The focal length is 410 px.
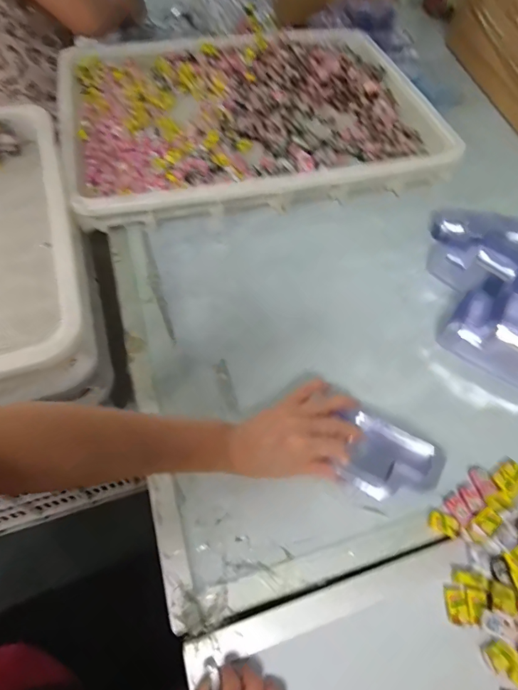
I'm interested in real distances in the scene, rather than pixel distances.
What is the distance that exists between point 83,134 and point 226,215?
305mm

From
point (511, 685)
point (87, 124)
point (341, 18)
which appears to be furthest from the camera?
point (341, 18)

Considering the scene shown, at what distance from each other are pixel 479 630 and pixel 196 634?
24.8cm

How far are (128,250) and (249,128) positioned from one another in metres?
0.33

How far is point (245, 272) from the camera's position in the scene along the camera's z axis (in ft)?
1.92

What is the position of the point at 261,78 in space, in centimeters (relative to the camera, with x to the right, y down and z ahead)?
(0.5, -54.2, 84.1)

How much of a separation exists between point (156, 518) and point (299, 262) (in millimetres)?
374

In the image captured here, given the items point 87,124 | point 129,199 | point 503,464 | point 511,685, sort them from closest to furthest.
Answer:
point 511,685 < point 503,464 < point 129,199 < point 87,124

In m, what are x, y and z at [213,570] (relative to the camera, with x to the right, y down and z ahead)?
(-0.043, 0.213, 0.390)

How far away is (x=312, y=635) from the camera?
363 millimetres

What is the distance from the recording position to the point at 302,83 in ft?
2.75

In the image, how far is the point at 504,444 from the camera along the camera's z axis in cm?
47.4

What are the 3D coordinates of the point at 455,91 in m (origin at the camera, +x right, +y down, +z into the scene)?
(0.436, -0.564, 0.919)

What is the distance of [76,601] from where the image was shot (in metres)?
0.49

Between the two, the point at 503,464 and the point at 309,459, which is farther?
the point at 503,464

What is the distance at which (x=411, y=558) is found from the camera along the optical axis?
39.8 centimetres

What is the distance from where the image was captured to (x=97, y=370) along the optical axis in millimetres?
543

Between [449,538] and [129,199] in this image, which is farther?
[129,199]

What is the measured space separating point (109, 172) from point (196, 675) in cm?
65.0

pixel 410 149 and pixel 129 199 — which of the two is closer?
pixel 129 199

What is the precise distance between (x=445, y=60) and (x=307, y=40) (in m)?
0.36

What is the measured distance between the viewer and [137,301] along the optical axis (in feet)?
1.83

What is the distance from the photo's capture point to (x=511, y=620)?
356 mm
